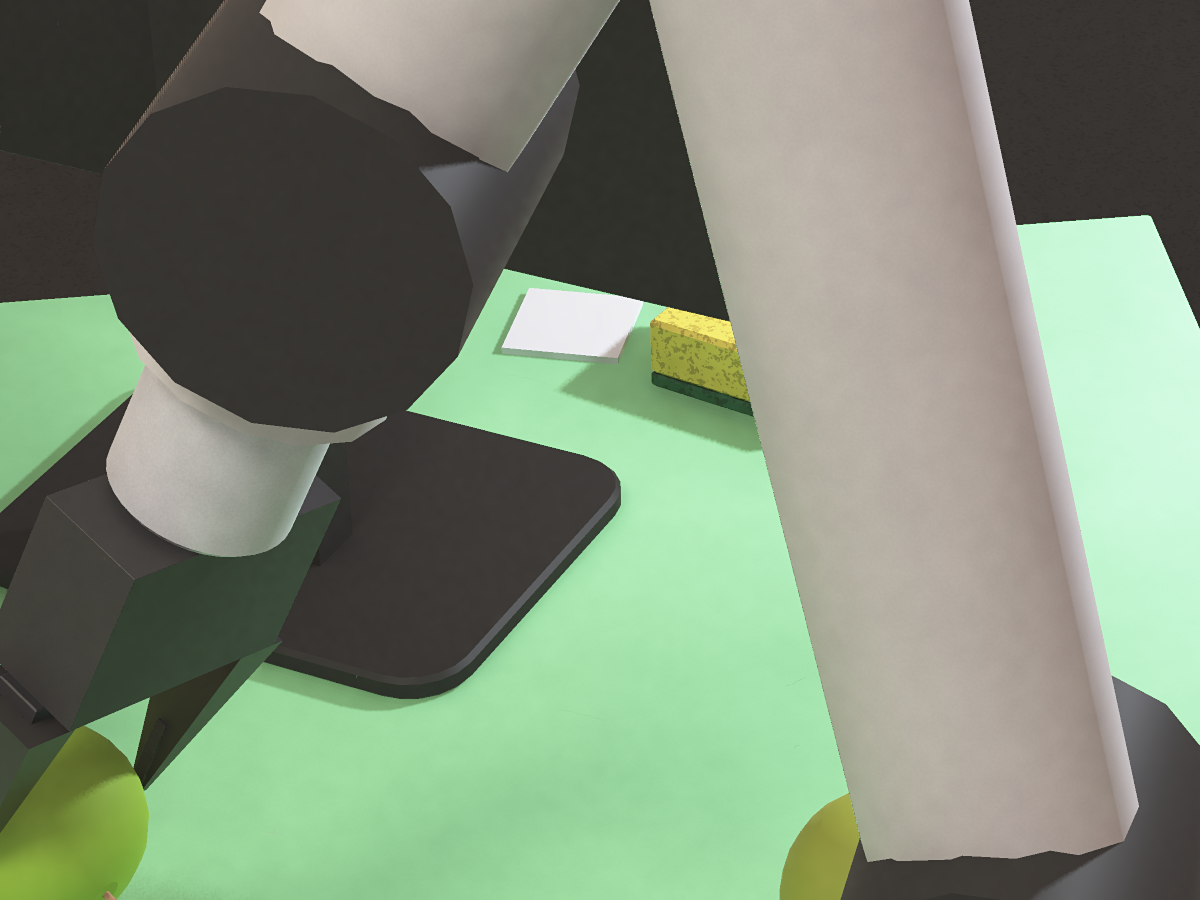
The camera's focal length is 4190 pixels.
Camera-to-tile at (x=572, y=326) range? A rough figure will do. 1.8 m
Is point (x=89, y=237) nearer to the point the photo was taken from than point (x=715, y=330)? nope
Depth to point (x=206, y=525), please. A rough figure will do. 1.2 m
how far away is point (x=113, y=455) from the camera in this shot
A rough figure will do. 1.2 m
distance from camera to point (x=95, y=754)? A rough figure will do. 1.3 m
